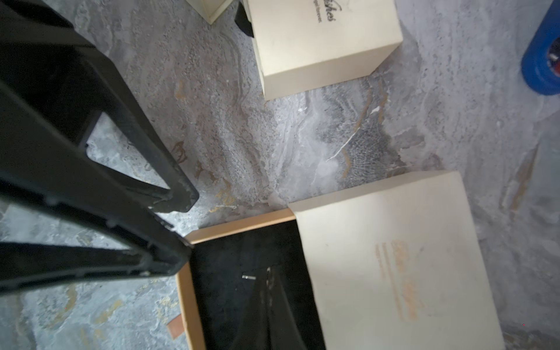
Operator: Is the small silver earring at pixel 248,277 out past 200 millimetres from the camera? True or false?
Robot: false
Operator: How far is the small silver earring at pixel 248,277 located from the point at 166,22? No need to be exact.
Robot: 178 millimetres
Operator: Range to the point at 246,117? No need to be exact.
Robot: 141 millimetres
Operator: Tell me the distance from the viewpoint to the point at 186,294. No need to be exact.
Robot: 114 millimetres
